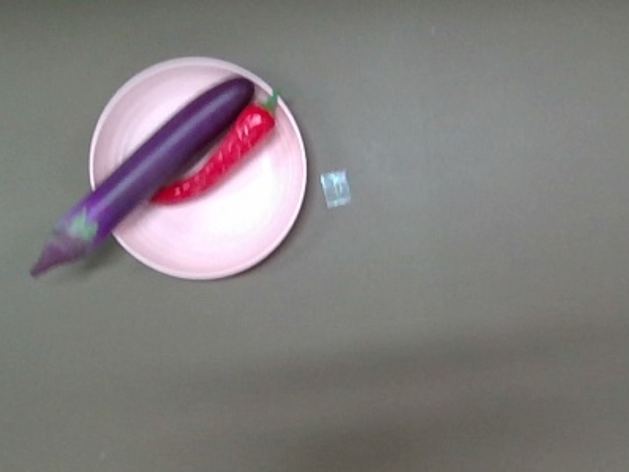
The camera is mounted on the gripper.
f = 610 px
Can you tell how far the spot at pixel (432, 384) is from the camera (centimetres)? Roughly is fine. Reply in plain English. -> The spot at pixel (432, 384) is at a depth of 58 cm.
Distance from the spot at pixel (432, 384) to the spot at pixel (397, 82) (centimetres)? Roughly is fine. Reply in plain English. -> The actual distance between the spot at pixel (397, 82) and the spot at pixel (432, 384) is close to 29 cm.
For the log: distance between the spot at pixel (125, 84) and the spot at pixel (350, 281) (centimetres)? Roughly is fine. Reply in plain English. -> As the crow flies, the spot at pixel (125, 84) to the spot at pixel (350, 281) is 27 cm.
